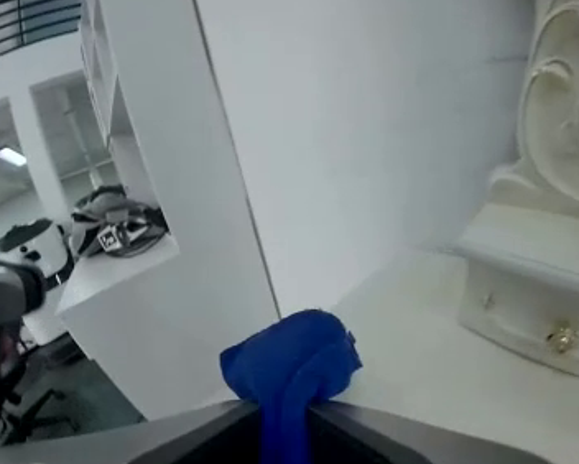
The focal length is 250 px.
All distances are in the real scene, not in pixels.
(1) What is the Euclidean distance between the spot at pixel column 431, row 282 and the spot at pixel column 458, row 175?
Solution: Roughly 14.9cm in a straight line.
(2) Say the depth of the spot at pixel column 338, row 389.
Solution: Somewhere near 9.7cm.
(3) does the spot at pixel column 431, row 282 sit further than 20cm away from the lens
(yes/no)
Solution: yes
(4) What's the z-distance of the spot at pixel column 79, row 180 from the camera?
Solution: Roughly 389.3cm from the viewpoint.
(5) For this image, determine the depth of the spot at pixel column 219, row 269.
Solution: The depth is 72.9cm.
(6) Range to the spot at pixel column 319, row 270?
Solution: 60.6cm from the camera.
